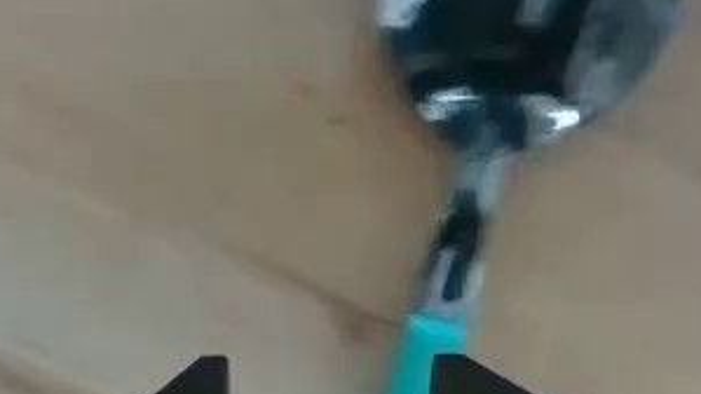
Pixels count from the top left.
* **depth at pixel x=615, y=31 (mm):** 110
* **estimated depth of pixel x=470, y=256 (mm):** 128
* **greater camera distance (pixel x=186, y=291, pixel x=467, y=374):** pixel x=186, y=291
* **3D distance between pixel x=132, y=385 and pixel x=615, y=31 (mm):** 109
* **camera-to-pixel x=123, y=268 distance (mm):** 142
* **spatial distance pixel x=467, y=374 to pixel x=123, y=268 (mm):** 73
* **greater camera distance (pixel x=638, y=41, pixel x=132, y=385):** pixel x=132, y=385
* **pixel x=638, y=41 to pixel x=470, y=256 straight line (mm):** 41
